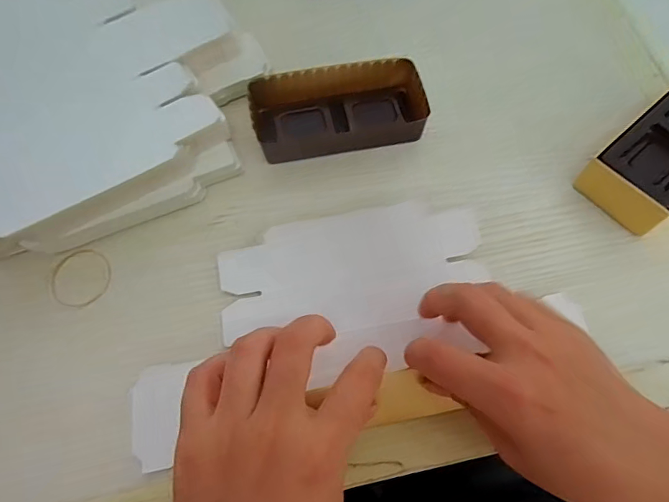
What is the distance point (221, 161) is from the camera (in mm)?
294

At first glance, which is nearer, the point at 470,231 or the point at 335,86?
the point at 470,231

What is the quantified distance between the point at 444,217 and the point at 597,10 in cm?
24.9

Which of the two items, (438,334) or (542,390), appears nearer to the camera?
(542,390)

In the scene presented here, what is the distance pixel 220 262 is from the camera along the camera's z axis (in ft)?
0.890

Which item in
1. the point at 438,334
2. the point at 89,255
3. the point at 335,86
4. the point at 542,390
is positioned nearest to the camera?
the point at 542,390

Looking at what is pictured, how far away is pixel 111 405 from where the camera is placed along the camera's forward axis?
242mm

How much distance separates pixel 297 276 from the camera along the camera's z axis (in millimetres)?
268

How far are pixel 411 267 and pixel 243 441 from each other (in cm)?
13.8

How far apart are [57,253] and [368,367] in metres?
0.203

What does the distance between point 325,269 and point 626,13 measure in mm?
329

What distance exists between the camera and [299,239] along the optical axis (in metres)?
0.275

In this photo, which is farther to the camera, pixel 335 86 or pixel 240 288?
pixel 335 86

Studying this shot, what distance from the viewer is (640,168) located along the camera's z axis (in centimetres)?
26.5

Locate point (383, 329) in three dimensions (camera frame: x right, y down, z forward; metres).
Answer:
(0.028, 0.045, 0.252)

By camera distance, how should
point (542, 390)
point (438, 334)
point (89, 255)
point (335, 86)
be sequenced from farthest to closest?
point (335, 86) > point (89, 255) > point (438, 334) > point (542, 390)

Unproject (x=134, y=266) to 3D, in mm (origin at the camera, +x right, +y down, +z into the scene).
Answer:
(-120, 9, 277)

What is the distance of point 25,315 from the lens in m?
0.265

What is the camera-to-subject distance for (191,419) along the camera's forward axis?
186 mm

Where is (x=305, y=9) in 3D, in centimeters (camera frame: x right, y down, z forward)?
(-2.3, -20.2, 37.5)

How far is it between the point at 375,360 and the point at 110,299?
16.6 cm

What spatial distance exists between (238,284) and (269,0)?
0.248 m

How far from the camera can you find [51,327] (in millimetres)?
262
